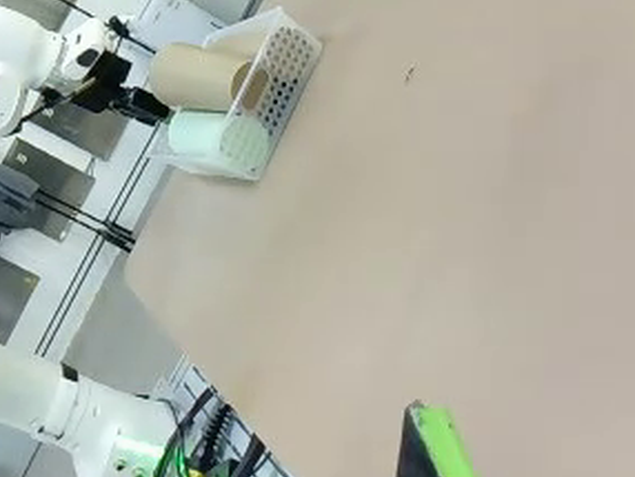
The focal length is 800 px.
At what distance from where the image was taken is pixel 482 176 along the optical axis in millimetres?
593

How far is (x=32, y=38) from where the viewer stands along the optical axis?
0.989 m

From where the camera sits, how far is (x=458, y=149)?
25.00 inches

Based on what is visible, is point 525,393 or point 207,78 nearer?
point 525,393

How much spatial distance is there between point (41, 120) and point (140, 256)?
313.3 cm

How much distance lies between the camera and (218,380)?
804 mm

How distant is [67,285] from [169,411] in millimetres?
3308

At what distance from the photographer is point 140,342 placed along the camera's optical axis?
3453 millimetres

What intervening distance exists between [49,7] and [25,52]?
3.372 m

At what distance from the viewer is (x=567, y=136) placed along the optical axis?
531 millimetres

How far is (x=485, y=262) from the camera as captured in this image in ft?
1.797

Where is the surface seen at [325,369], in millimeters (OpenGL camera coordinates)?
(8, -107, -654)

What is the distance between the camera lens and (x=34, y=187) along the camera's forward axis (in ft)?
13.137

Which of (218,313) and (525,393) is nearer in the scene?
(525,393)

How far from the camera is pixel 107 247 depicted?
4.294 metres

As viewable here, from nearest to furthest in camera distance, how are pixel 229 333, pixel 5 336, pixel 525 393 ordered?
pixel 525 393 < pixel 229 333 < pixel 5 336

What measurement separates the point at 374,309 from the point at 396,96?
0.229 meters

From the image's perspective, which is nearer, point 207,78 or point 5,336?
point 207,78

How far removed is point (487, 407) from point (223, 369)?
38.2 centimetres

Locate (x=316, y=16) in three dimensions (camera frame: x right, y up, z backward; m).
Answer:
(0.003, 0.293, -1.045)

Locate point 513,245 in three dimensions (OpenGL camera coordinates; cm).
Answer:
(13.2, -0.6, -53.2)

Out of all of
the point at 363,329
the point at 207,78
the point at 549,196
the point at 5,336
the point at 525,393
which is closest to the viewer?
the point at 525,393

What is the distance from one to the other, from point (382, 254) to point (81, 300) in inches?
153.52
